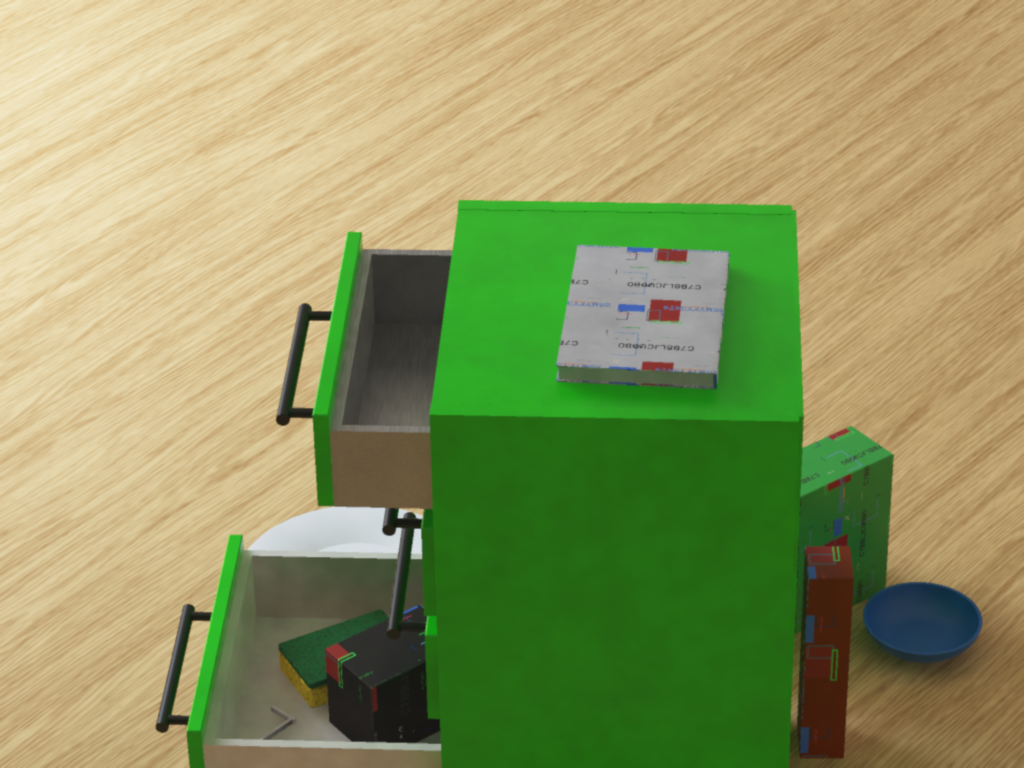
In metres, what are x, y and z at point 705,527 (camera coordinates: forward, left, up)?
(2.362, -0.142, -0.106)

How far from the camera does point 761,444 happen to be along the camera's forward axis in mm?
2318

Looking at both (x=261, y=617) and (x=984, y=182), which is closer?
(x=261, y=617)

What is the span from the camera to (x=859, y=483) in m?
2.896

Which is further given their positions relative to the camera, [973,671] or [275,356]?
[275,356]

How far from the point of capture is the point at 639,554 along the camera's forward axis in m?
2.379

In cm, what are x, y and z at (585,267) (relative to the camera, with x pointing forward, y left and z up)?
(246.0, -5.6, 8.9)

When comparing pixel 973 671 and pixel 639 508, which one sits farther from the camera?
pixel 973 671

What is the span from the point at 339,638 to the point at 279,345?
705 millimetres

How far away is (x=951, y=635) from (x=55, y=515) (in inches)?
34.20

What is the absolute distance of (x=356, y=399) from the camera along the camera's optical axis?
2.472 meters

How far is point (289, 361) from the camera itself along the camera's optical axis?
2.480 m

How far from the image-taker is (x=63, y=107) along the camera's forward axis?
3.799 m

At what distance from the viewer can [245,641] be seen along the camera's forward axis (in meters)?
2.714

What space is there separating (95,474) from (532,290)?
2.766 feet

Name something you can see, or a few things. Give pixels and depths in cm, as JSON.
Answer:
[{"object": "book", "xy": [644, 317], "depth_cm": 239.9}]

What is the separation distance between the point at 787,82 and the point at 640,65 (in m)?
0.180

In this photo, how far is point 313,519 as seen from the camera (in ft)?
10.099
